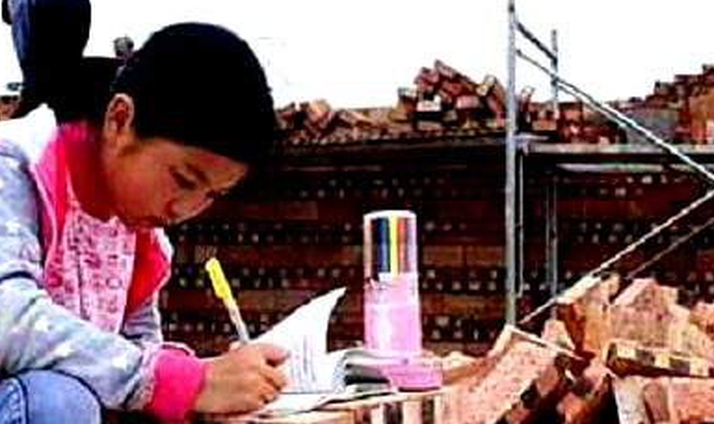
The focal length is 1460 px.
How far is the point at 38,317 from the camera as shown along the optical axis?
2.10 m

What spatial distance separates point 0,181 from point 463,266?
636cm

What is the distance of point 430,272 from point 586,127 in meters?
1.26

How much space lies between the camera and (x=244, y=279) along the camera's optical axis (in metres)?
9.12

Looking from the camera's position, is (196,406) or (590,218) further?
(590,218)

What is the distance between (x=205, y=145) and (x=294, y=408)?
472 mm

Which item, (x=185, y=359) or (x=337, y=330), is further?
(x=337, y=330)

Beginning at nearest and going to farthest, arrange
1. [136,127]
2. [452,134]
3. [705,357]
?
[136,127], [705,357], [452,134]

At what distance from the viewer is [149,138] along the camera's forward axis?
2181mm

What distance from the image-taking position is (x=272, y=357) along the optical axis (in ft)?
7.39

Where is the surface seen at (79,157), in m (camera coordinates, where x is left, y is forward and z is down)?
(0.42, 2.29, -0.08)

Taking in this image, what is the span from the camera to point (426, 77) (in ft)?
26.8

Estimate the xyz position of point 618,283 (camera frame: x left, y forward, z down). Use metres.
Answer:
(-1.27, 7.02, 0.35)

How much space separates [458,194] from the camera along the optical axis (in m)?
8.48

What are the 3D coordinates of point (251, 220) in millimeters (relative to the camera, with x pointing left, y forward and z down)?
(642, 9087, 52)

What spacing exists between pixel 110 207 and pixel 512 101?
5.44 metres

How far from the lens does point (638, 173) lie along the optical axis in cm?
812

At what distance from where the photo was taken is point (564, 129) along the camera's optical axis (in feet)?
26.6

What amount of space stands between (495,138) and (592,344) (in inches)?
96.5

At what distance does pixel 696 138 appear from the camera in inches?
308

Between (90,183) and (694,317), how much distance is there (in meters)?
4.20

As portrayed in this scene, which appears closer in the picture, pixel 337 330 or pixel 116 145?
pixel 116 145

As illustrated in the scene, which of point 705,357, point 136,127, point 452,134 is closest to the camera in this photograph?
point 136,127
